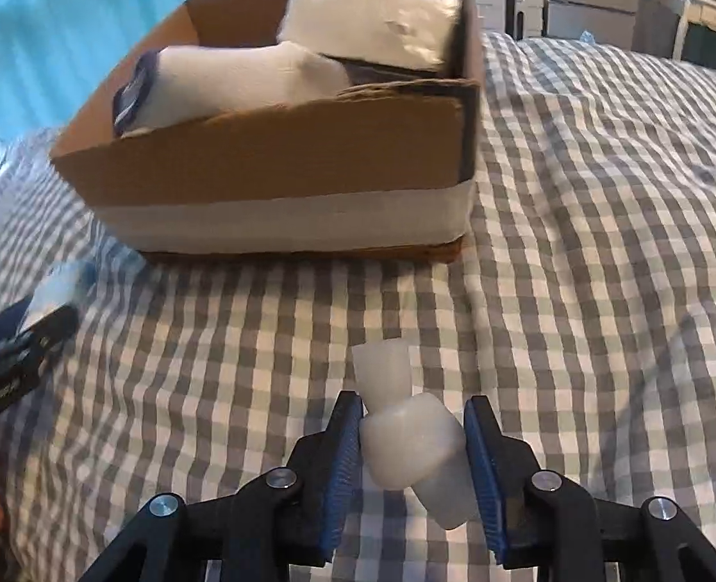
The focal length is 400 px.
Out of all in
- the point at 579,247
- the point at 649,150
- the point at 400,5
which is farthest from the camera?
the point at 649,150

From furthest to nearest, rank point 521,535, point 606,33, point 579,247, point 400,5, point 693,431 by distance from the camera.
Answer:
point 606,33, point 579,247, point 400,5, point 693,431, point 521,535

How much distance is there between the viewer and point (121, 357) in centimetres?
20.7

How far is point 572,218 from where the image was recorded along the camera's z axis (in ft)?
0.669

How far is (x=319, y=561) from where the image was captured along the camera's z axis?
0.062m

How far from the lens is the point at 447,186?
157 millimetres

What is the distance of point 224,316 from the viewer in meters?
0.210

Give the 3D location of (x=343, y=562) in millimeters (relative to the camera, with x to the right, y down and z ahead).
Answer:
(-10, 110, 134)

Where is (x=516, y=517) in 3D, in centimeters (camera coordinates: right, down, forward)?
(2.9, 4.4, 6.3)

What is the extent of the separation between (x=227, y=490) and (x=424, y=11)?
23.9 cm

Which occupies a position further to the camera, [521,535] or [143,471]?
[143,471]

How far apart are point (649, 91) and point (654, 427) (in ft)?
1.042

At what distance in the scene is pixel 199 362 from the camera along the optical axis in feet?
0.646

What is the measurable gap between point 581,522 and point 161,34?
1.128 feet

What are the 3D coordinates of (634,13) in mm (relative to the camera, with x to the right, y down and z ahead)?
(1060, -1163, 1010)

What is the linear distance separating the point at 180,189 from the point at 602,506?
19.3 cm

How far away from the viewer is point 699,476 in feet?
0.345

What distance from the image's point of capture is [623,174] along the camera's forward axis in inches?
8.04

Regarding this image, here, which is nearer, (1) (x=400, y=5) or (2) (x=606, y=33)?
(1) (x=400, y=5)

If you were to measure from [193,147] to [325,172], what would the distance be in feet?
0.183

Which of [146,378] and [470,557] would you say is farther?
[146,378]

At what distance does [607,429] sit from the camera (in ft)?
0.491

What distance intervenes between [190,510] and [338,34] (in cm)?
19.4
